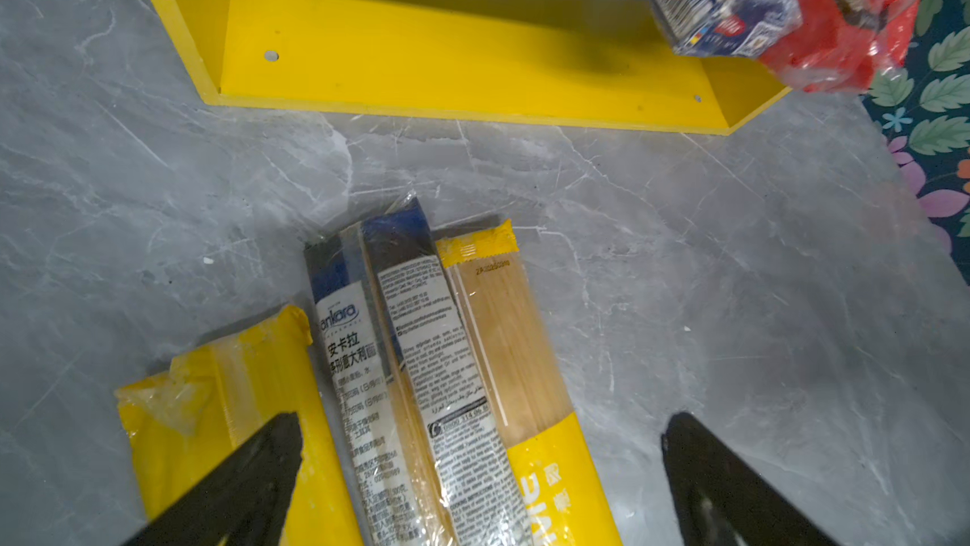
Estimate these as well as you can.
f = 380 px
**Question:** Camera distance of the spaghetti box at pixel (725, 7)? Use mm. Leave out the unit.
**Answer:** 186

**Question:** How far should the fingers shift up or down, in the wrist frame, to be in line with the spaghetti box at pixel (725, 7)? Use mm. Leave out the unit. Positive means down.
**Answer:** -91

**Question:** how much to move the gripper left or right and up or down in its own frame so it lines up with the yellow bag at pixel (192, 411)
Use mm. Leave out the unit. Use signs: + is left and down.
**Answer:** 141, 73

